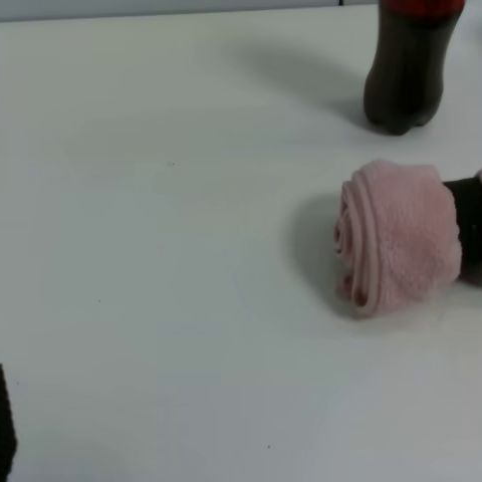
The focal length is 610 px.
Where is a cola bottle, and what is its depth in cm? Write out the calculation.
Position in the image: (407, 65)
Opposite edges: (374, 58), (443, 69)
Size in pixels = sqrt((443 - 374)^2 + (69 - 58)^2) = 70 px
True size: about 5.1 cm
Distance = focal length * true size / size in pixels = 610 * 5.1 / 70 = 44.4 cm
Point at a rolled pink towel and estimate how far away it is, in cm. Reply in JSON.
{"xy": [402, 236], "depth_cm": 36.1}
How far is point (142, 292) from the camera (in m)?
0.428
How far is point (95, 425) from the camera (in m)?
0.372
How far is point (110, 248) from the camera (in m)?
0.452
